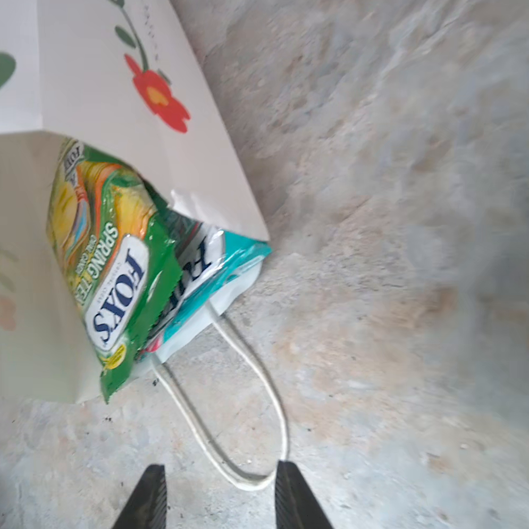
If the robot's rightward approach in the camera view was meant to end in line with the green packet near (111, 240), which error did it make, stopped short or overshot?
A. stopped short
B. overshot
=> B
If I add a logo on one half, which half makes it overlap the green packet near (111, 240), left or right?
A. right
B. left
=> B
